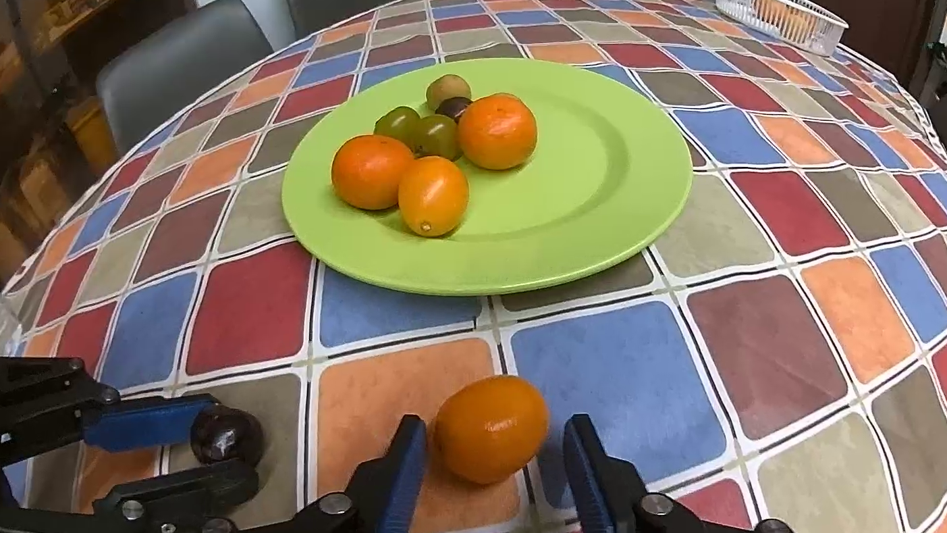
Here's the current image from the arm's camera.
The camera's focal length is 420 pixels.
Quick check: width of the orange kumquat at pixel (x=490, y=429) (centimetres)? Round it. about 4 centimetres
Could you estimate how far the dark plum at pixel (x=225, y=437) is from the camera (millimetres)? about 116 millimetres
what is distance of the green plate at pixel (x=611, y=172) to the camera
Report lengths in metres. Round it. about 0.20 metres
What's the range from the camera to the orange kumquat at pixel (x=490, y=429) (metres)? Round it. about 0.11 metres
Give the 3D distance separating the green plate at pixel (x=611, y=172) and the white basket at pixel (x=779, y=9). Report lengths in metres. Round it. about 0.60 metres
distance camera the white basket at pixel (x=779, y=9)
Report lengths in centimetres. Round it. about 41 centimetres
